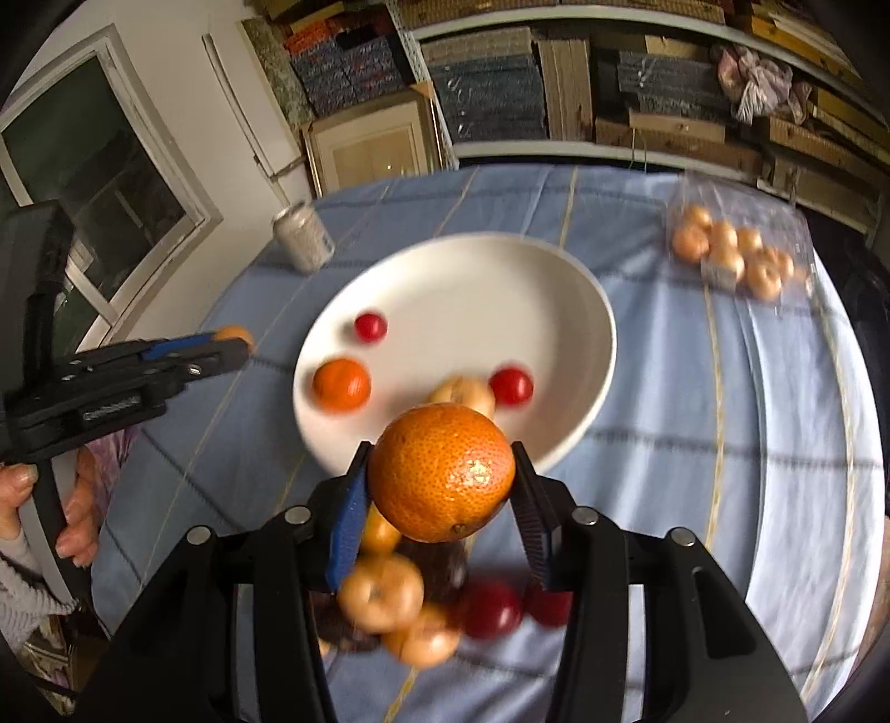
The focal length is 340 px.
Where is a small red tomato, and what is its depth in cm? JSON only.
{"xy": [511, 385], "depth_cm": 21.4}
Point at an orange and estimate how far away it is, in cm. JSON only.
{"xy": [440, 468], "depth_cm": 9.0}
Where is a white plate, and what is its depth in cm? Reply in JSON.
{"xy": [465, 302], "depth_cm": 30.8}
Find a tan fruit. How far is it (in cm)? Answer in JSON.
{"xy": [381, 596], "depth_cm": 14.0}
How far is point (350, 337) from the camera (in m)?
0.315
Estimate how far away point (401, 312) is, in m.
0.322
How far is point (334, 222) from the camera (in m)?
0.515
